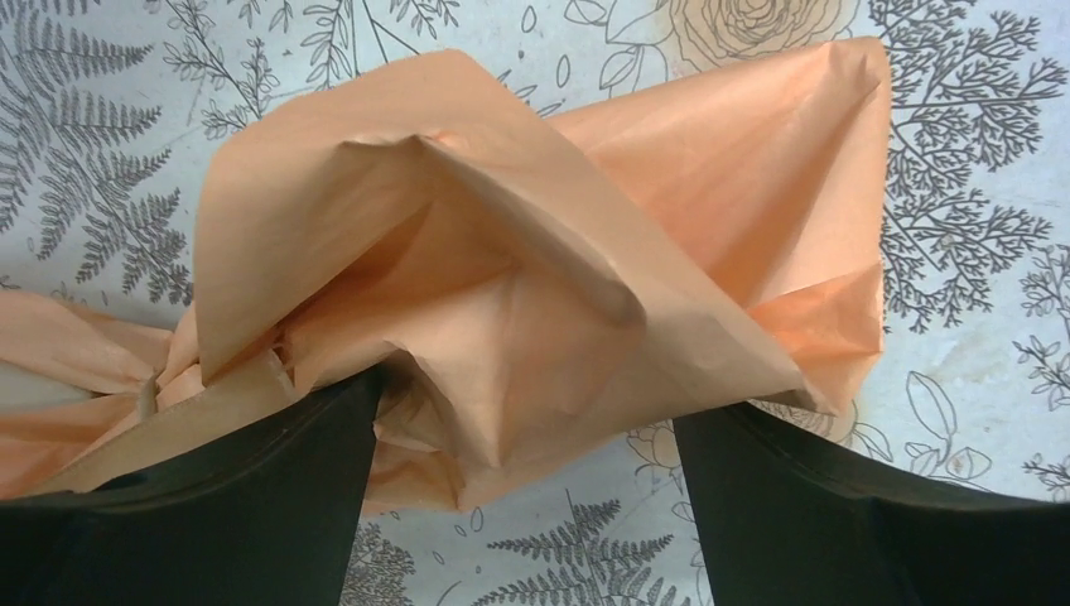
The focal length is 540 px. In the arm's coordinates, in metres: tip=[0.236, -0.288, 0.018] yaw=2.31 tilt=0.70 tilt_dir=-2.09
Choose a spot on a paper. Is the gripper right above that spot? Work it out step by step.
Paper: pixel (599, 268)
Going straight down, the gripper lands at: (529, 377)
Gap right in the image ~ 0.024 m
Gap up in the image ~ 0.037 m
Image right, in the arm's axes = (cos(yaw), sin(yaw)) = (cos(2.31), sin(2.31)) = (-0.674, 0.739)
Image up, in the arm's axes = (-sin(yaw), cos(yaw)) = (-0.739, -0.674)
Move = gap right * image right + gap up * image up = 0.024 * (-0.674, 0.739) + 0.037 * (-0.739, -0.674) = (-0.044, -0.007) m
New position = tip + move = (0.236, -0.288) + (-0.044, -0.007) = (0.192, -0.295) m
Length of the move = sqrt((-0.044)**2 + (-0.007)**2) = 0.045 m
Lined up (within 0.02 m)? 0.045 >= 0.02, so no
